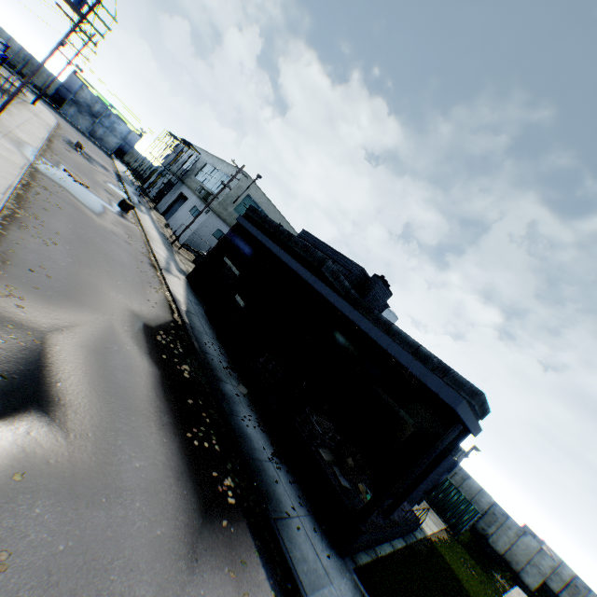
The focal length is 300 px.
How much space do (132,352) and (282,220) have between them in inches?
1083

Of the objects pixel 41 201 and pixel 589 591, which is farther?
pixel 589 591

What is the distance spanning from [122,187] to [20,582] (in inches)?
1494

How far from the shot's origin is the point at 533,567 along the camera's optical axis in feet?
74.8

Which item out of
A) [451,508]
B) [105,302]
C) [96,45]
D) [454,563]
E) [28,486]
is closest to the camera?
[28,486]

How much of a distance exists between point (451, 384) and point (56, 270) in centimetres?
1593

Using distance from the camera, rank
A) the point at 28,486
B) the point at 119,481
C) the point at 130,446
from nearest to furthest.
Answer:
the point at 28,486 → the point at 119,481 → the point at 130,446

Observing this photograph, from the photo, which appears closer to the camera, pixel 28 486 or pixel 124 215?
pixel 28 486

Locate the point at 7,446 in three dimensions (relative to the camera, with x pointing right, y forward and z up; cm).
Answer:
(-485, 498, -247)

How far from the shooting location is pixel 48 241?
1150 centimetres

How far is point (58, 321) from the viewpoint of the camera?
831 cm

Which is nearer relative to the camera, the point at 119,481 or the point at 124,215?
the point at 119,481

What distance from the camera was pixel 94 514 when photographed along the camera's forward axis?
514 centimetres

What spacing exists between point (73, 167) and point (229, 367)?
22.3m

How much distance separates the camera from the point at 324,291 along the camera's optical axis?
12281 mm

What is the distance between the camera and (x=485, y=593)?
52.5 feet

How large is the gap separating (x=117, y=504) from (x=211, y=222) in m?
28.4

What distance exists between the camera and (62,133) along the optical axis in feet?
107

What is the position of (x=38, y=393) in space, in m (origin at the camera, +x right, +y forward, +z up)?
(-5.36, 6.16, -1.95)

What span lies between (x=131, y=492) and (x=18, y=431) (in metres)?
2.33

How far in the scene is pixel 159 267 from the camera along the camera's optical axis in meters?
19.3

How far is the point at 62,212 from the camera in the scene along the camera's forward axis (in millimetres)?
14766

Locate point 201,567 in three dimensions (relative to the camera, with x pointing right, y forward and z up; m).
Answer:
(-1.89, 5.80, -5.23)
